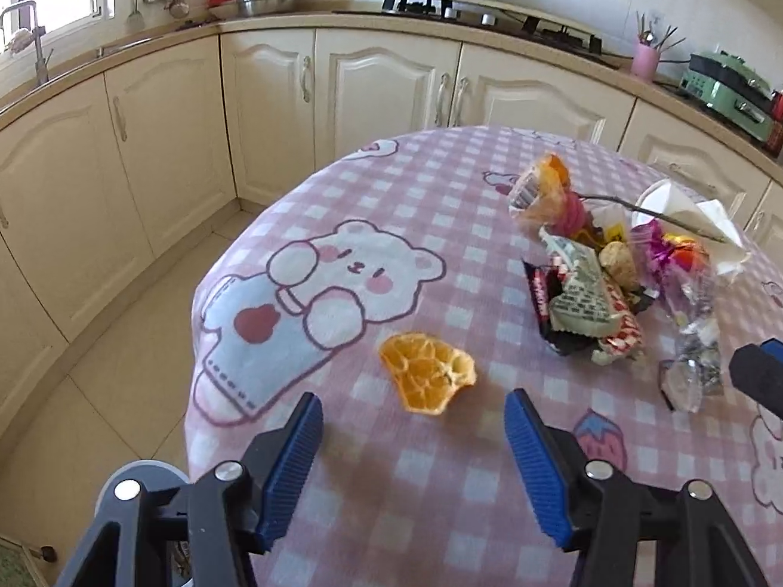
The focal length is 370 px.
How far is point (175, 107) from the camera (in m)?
0.84
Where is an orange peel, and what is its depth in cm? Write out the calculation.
Location: (430, 370)
Edge pixels: (395, 385), (465, 351)
Size in pixels = sqrt((465 - 395)**2 + (385 - 351)**2) = 78 px
True size ~ 3.1 cm
Depth = focal length * true size / size in pixels = 370 * 3.1 / 78 = 14.7 cm
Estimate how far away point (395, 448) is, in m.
0.12
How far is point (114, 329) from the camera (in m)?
0.92
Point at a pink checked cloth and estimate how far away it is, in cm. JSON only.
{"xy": [413, 567], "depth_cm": 9.4}
